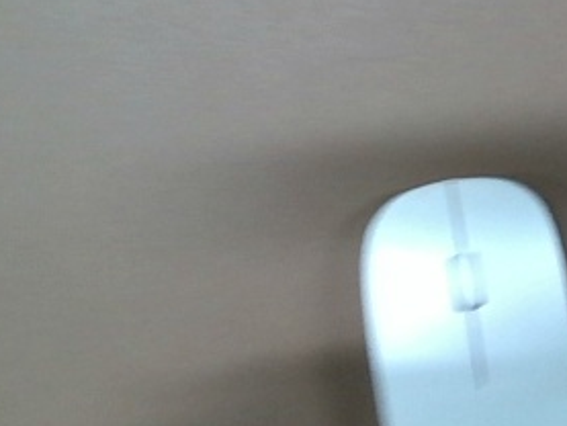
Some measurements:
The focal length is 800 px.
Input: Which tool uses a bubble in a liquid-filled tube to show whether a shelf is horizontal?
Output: A spirit level
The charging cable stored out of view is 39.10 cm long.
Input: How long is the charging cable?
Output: The charging cable is 39.10 cm long.
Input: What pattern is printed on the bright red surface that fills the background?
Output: The surface isn't bright red; it's a plain brownish colour with no printed pattern.
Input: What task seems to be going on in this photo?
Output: It isn't clear, but the camera may be moving in towards a computer mouse, perhaps to pick it up.
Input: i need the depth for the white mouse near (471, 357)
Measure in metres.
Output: 0.208 metres
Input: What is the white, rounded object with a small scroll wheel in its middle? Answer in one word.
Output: Mouse
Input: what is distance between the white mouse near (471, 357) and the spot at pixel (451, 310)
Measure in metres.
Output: 0.014 metres
